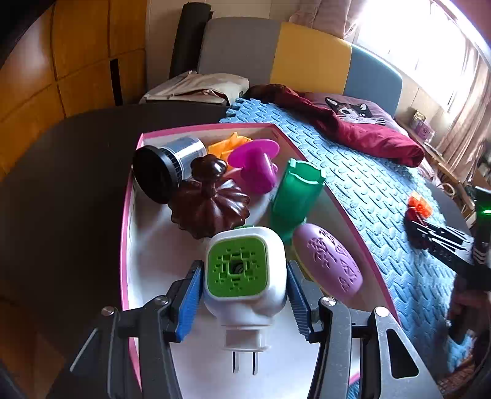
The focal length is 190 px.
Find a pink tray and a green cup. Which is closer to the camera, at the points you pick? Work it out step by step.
Pink tray: at (124, 245), depth ≈ 11.5 cm
Green cup: at (295, 196), depth ≈ 14.9 cm
Depths: 11.5 < 14.9
Closer: pink tray
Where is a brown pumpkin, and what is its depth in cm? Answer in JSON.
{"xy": [209, 206], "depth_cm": 12.8}
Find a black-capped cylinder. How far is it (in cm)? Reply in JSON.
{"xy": [166, 172], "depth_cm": 14.0}
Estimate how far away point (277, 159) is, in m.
0.239
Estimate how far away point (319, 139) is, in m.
0.314
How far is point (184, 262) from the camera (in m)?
0.142
